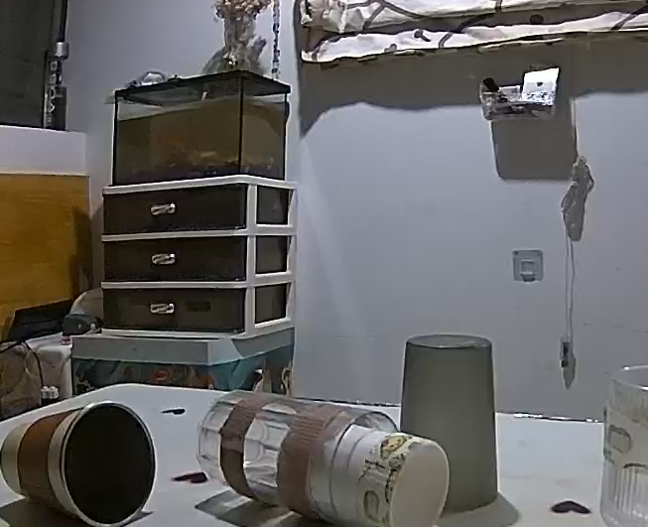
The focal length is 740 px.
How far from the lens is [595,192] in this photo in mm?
1227

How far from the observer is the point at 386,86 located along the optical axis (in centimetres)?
138.0

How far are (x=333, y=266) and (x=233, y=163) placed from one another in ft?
0.955

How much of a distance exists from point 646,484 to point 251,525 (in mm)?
260

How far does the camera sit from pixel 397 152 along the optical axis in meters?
1.377

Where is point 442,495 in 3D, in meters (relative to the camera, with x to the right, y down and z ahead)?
(0.071, 0.141, 0.431)

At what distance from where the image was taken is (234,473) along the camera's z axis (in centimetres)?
47.4

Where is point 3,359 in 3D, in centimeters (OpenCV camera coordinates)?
(-62.6, 16.1, 133.4)

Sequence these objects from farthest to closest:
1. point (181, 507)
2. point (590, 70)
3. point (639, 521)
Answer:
point (590, 70), point (181, 507), point (639, 521)

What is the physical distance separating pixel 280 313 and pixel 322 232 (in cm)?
17.5

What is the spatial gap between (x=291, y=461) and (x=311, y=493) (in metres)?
0.023

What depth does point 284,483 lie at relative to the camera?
1.446 feet

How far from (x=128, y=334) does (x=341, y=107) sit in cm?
58.3

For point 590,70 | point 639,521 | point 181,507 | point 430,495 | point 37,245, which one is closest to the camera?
point 639,521

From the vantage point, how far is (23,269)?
4.916ft

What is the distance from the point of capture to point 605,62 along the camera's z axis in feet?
3.965

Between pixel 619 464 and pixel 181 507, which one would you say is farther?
pixel 181 507

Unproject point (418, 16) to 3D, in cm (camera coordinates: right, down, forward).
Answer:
(15.9, -45.9, 130.5)

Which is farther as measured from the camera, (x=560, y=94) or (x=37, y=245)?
(x=37, y=245)

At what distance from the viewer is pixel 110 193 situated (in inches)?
54.41

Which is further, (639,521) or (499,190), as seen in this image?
(499,190)

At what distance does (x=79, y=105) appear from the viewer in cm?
169.4

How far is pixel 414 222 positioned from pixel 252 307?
1.097 feet
